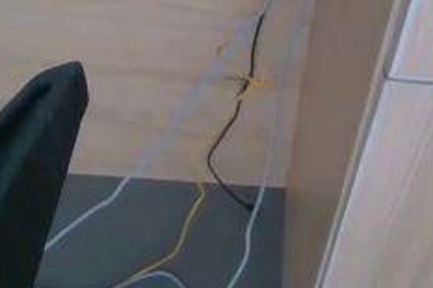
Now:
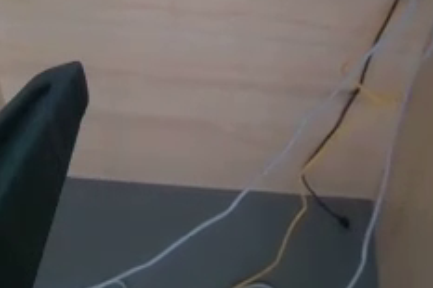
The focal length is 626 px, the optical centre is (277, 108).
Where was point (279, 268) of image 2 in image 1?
[180, 255]
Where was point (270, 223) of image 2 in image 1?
[168, 211]
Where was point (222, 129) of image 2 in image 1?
[122, 116]
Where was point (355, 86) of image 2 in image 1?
[244, 72]
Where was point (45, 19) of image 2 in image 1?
out of view
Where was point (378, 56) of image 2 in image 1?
[263, 41]
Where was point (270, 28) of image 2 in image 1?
[152, 13]
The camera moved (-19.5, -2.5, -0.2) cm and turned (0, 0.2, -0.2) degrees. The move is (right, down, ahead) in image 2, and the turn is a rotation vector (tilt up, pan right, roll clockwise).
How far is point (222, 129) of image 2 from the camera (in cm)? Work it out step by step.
In image 1: (122, 116)
Lens distortion: small
Without the rotation = (122, 116) rotated by (0, -0.2, 0.2) degrees = (120, 115)
Parallax in x = 120 - 222 = -102 px
Pixels from centre = 120 - 277 = -157 px
Depth = (focal length * move right - pixels from centre * move ahead) / parallax = (626 * (-19.5) - (-157) * (-0.2)) / (-102) = (-12207 - 31.4) / (-102) = -12238.4 / (-102) = 120.0 cm
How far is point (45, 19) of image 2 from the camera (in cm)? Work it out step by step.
In image 1: out of view, so can't triangulate
Depth ~ 102.9 cm
